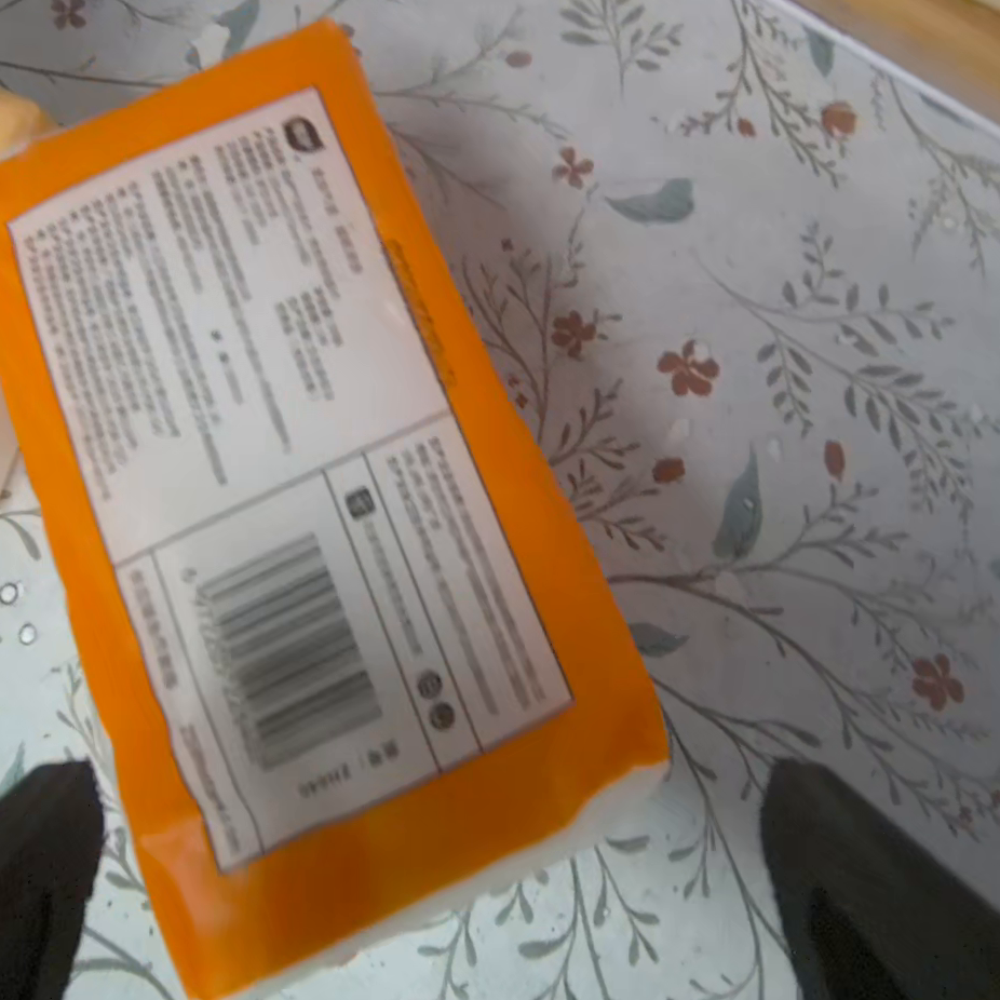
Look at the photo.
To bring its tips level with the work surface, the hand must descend 108 mm.
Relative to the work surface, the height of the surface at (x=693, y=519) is 0 mm.
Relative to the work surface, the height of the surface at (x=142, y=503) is 73 mm.
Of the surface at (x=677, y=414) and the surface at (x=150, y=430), the surface at (x=150, y=430) is higher.
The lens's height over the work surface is 211 mm.
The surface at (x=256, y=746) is 75 mm above the work surface.
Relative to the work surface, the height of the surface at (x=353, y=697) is 75 mm.
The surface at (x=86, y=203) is 72 mm above the work surface.
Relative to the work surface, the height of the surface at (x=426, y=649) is 75 mm.
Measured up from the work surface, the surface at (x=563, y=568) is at 74 mm.
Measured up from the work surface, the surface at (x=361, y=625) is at 75 mm.
